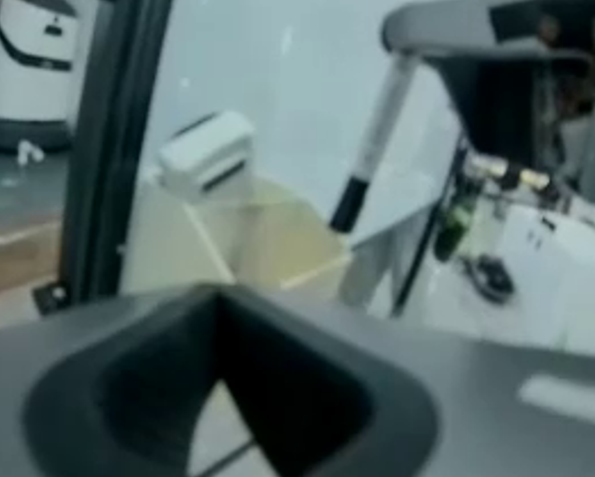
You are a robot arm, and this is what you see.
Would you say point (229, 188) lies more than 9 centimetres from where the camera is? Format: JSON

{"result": true}

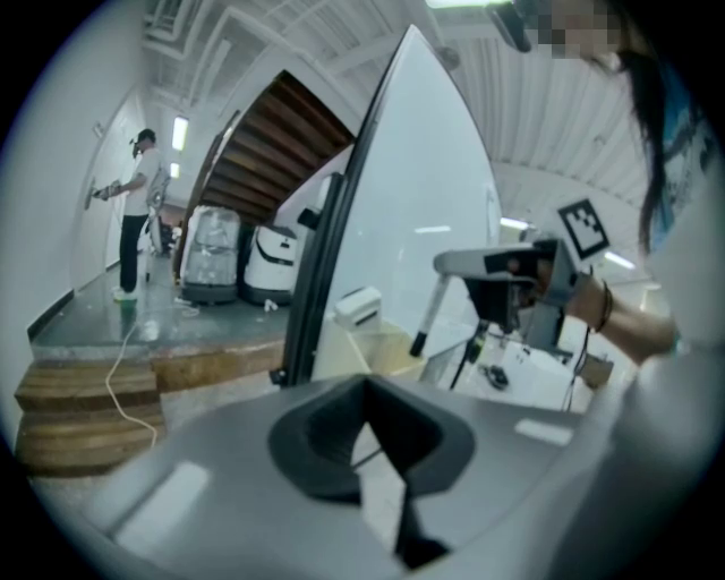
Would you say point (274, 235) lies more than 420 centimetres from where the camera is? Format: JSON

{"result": false}

